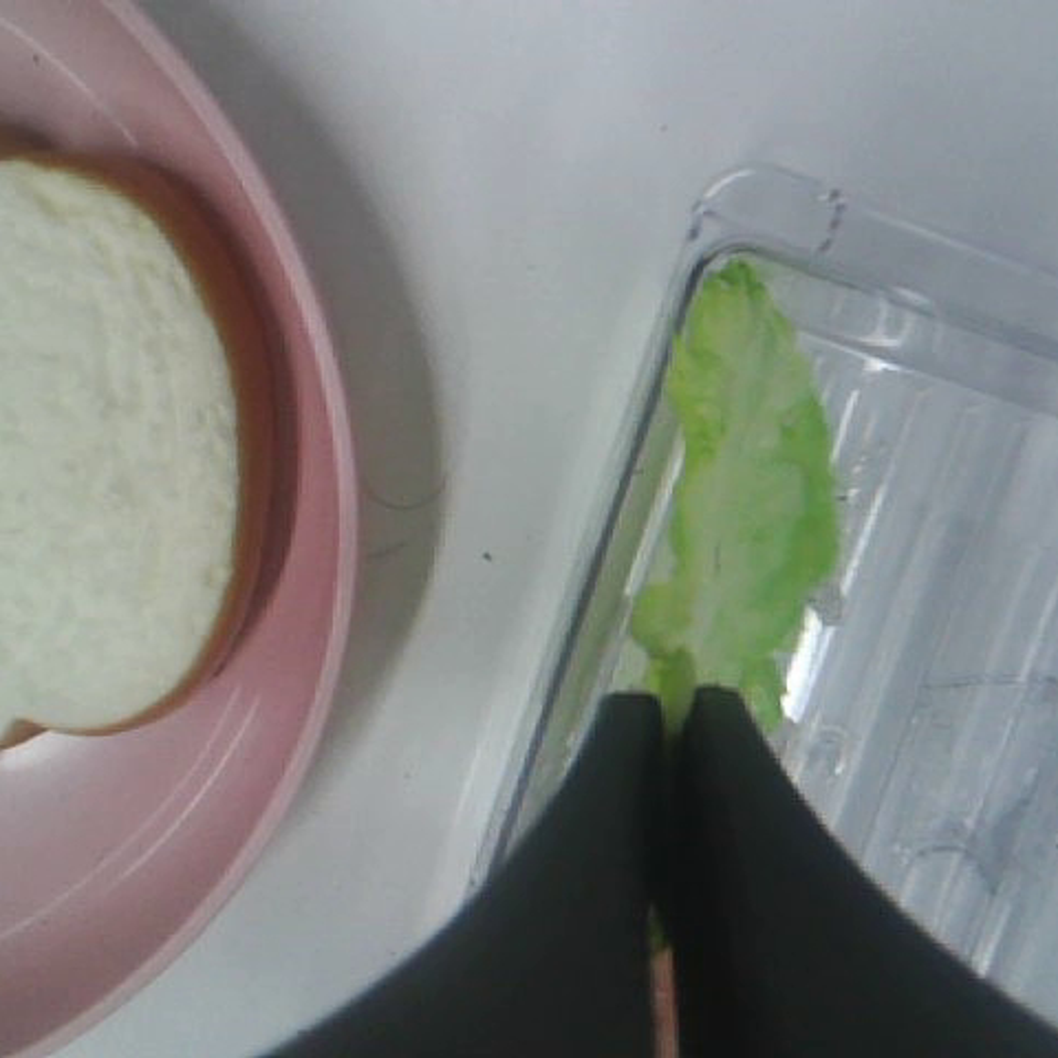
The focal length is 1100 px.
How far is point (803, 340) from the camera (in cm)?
21.3
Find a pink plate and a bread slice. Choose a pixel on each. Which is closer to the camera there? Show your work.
Pink plate: at (106, 847), depth ≈ 20.1 cm
Bread slice: at (117, 397), depth ≈ 17.3 cm
Depths: 17.3 < 20.1
Closer to the camera: bread slice
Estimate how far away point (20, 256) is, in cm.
16.8
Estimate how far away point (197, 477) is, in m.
0.178
